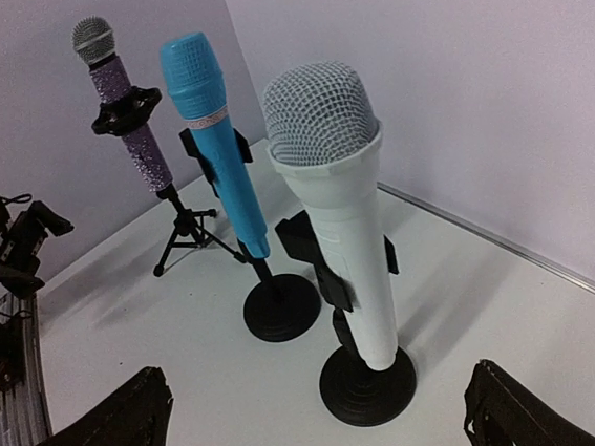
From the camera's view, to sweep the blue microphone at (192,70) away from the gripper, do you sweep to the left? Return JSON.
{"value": "yes"}
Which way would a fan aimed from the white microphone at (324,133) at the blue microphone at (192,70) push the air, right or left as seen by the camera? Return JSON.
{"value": "left"}
